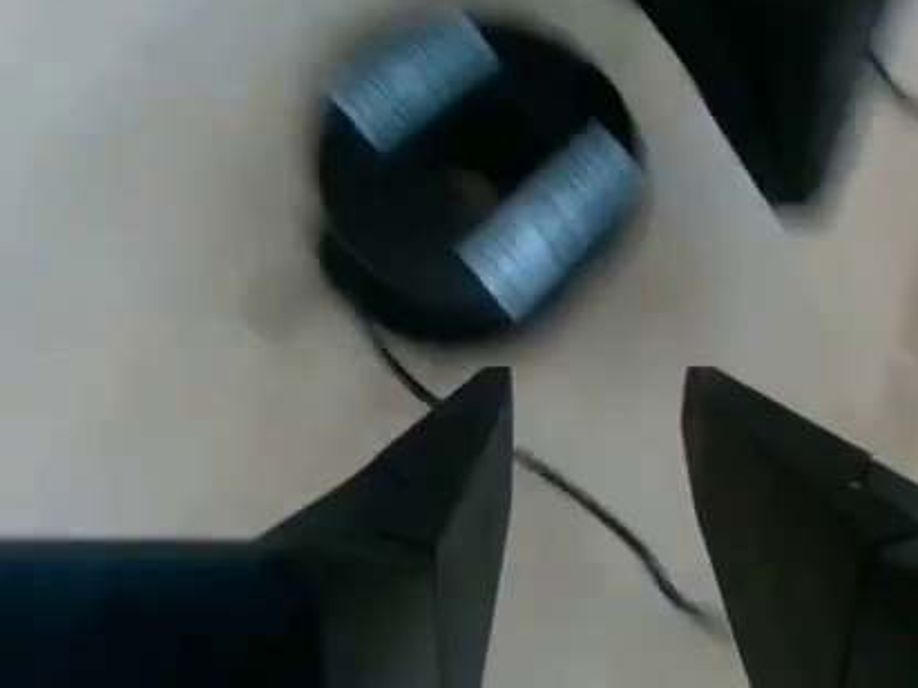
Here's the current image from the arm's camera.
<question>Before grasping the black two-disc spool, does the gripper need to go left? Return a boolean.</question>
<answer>true</answer>
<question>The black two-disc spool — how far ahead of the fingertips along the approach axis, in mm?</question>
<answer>54 mm</answer>
